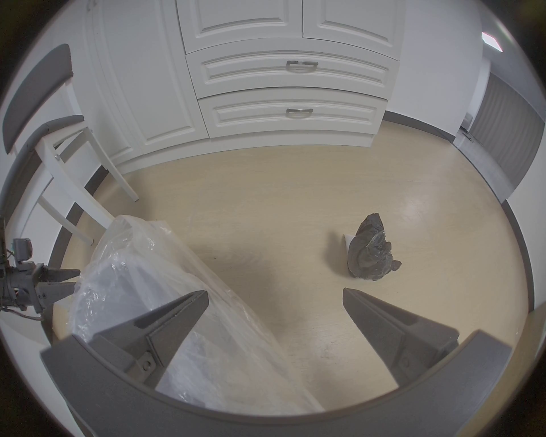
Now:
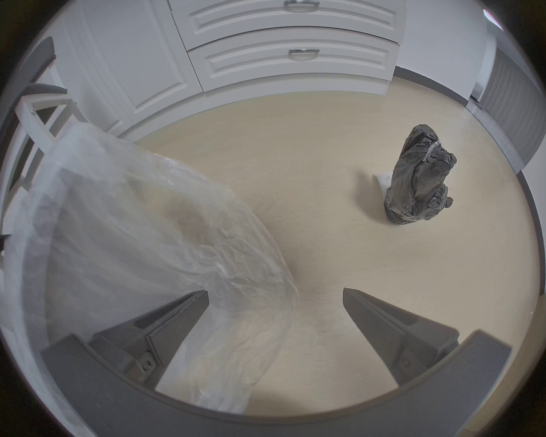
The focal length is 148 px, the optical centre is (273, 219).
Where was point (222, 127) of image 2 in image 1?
[224, 176]
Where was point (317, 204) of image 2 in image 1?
[295, 260]
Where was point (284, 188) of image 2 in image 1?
[271, 245]
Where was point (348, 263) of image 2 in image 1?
[314, 306]
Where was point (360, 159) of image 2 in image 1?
[335, 219]
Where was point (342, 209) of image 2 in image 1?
[314, 264]
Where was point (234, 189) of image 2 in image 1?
[232, 241]
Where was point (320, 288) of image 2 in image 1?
[292, 324]
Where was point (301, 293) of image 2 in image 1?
[277, 326]
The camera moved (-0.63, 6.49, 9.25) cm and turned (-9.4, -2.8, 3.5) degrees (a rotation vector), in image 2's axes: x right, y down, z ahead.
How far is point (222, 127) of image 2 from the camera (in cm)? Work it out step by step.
Same point in image 1: (224, 176)
Lens distortion: too large to triangulate
Depth ~ 43.2 cm
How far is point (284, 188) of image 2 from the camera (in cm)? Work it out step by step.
Same point in image 1: (271, 245)
Lens distortion: small
With the camera's turn undone = (271, 245) rotated by (9.4, 2.8, -3.5) degrees = (279, 220)
Disparity in y = 220 - 188 = 32 px
Pixels from centre = 220 - 219 = 1 px
Depth = (focal length * move down - pixels from centre * move ahead) / disparity = (148 * 6.49 - 1 * 9.25) / 32 = (960.52 - 9.25) / 32 = 951.27 / 32 = 29.7 cm
